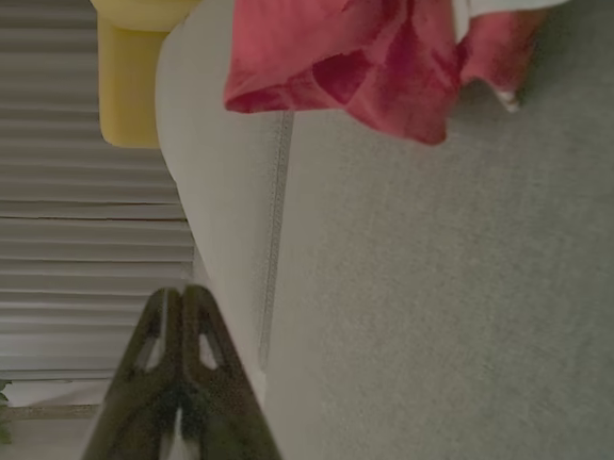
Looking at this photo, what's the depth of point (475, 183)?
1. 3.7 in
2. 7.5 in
2
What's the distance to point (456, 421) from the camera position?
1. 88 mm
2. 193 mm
2
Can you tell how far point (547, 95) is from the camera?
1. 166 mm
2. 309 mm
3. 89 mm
1
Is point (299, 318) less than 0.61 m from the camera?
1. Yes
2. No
1
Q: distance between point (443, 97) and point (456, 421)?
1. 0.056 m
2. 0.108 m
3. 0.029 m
2
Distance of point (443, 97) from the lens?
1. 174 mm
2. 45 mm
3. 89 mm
1
